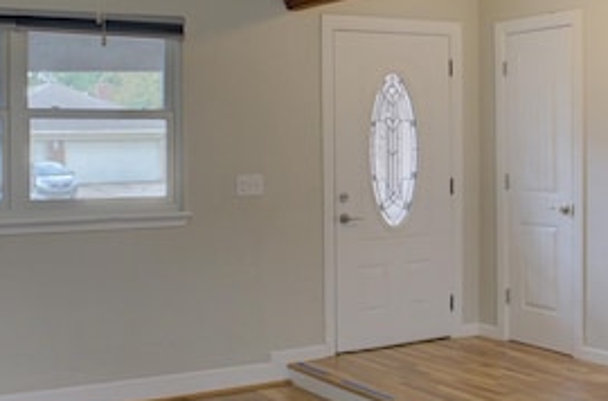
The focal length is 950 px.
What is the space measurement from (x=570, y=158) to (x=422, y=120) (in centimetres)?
101

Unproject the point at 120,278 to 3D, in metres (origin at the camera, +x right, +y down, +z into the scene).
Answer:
(-1.03, 0.43, 5.37)

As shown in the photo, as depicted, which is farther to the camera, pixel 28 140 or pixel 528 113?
pixel 528 113

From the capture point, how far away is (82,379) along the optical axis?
530cm

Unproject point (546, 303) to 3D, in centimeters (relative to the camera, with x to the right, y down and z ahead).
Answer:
(155, 65, 614)

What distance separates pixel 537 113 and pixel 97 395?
3.19 metres

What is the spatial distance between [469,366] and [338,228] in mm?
1157

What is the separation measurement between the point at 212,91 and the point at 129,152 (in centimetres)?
60

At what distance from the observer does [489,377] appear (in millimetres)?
5432

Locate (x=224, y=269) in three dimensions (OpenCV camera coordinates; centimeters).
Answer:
(-47, 40, 568)

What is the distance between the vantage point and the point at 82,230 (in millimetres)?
5257

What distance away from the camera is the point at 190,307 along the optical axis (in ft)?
18.3

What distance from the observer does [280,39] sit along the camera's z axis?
5.79 meters

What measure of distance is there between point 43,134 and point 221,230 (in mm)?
1173

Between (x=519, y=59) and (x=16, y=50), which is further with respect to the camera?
(x=519, y=59)

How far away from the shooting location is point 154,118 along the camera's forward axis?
5.50 meters

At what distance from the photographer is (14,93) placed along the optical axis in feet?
16.7

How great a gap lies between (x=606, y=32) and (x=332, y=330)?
8.07 ft

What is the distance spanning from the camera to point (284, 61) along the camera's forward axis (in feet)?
19.1

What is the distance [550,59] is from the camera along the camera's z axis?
5.97 m
